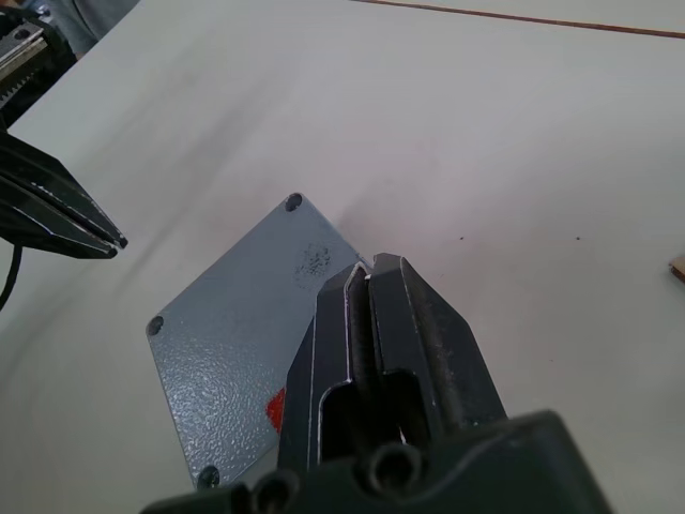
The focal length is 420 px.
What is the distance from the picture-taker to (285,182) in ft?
0.742

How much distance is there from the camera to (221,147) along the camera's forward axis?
0.862ft

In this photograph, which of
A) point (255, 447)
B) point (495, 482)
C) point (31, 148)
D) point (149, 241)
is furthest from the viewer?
point (149, 241)

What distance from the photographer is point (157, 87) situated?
0.332 meters

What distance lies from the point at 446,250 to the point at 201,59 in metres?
0.283

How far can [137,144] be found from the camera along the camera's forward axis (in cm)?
28.9

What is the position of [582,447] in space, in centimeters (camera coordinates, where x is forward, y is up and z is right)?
(12.5, -5.8, 7.2)

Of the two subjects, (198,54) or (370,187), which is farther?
(198,54)

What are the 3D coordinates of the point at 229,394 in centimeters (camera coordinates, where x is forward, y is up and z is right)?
(11.2, -3.8, -3.0)

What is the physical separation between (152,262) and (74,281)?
0.052 m

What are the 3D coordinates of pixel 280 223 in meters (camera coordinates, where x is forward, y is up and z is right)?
(0.141, 0.010, -0.021)

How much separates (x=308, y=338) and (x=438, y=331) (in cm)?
2.4

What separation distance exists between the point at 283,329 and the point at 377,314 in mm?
51

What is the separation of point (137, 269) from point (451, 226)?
160 millimetres

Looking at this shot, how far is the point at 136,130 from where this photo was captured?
300 mm

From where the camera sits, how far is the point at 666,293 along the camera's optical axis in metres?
0.143

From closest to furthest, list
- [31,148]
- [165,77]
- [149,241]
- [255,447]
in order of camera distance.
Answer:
[255,447] → [31,148] → [149,241] → [165,77]

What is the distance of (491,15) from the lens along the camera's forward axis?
0.264m

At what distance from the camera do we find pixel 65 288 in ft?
0.751

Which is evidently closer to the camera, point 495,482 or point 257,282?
point 495,482

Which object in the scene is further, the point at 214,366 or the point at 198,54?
the point at 198,54

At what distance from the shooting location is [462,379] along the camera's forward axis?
0.197 feet
